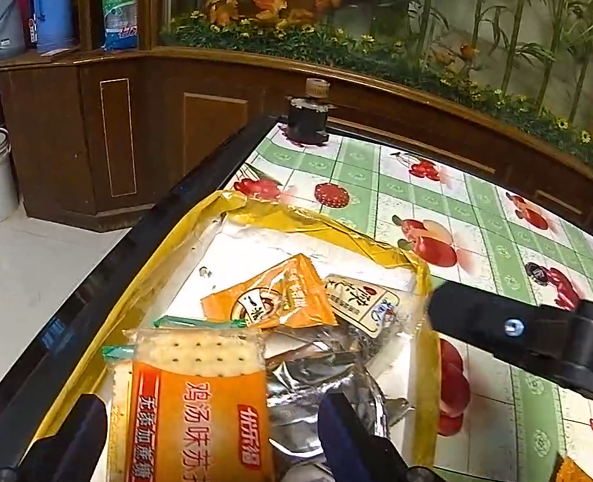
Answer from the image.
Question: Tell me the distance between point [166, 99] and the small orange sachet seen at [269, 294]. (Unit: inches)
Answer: About 48.4 inches.

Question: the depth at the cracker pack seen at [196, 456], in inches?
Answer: About 4.7 inches.

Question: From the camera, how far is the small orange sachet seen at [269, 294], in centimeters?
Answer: About 24.9 centimeters.

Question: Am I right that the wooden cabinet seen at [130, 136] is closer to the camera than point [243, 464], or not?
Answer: No.

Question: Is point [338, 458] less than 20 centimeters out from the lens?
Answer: Yes.

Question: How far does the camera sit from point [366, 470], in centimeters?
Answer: About 7.7 centimeters.

